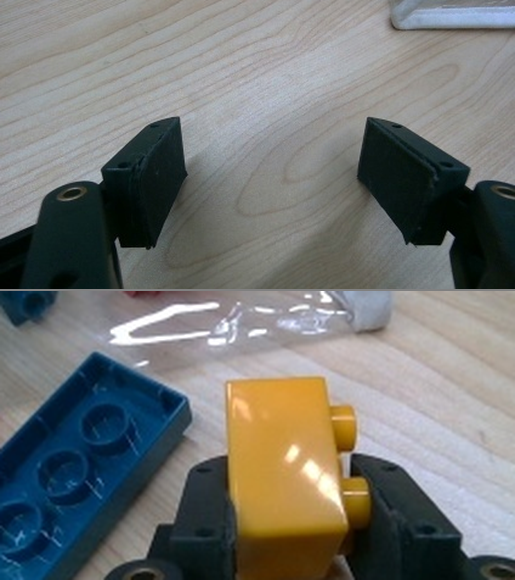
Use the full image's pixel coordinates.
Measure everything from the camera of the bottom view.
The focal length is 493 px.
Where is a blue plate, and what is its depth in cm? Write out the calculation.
Location: (53, 497)
Edges: (10, 440), (114, 527)
Size in pixels = sqrt((114 - 10)^2 + (527 - 440)^2) = 136 px
Physical size: about 3.3 cm
Distance from the camera = focal length * physical size / size in pixels = 493 * 3.3 / 136 = 12.0 cm
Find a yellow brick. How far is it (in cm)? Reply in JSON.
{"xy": [285, 475], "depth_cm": 8.2}
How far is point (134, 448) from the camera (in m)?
0.124
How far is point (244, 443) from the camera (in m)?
0.086
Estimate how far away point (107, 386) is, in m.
0.132
